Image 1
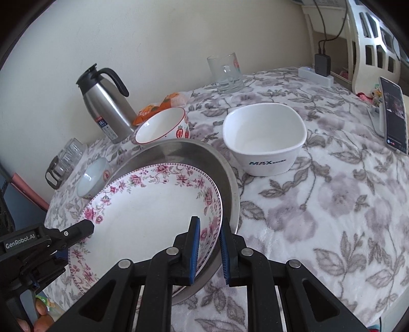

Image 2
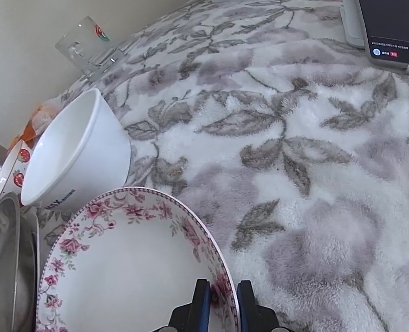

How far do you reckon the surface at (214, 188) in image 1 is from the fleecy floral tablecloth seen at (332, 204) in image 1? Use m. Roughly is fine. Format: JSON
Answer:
{"result_m": 0.15}
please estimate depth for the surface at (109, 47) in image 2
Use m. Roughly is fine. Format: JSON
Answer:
{"result_m": 0.38}
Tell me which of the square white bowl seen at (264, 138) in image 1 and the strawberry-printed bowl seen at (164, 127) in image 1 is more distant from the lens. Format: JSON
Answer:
{"result": "strawberry-printed bowl"}
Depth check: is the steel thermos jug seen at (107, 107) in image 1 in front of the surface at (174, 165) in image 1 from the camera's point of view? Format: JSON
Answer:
{"result": false}
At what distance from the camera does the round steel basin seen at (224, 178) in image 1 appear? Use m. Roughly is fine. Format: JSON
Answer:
{"result_m": 0.16}
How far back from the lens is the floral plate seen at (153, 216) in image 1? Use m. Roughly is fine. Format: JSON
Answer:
{"result_m": 0.18}
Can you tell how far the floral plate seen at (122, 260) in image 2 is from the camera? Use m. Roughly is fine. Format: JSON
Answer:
{"result_m": 0.16}
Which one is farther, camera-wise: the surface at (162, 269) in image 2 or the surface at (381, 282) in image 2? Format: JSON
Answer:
{"result": "surface at (162, 269) in image 2"}
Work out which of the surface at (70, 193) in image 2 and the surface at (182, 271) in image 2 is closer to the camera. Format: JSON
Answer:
{"result": "surface at (182, 271) in image 2"}
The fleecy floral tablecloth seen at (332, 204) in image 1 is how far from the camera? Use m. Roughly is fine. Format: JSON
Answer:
{"result_m": 0.15}
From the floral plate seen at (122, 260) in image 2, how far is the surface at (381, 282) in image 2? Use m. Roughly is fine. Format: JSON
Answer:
{"result_m": 0.16}
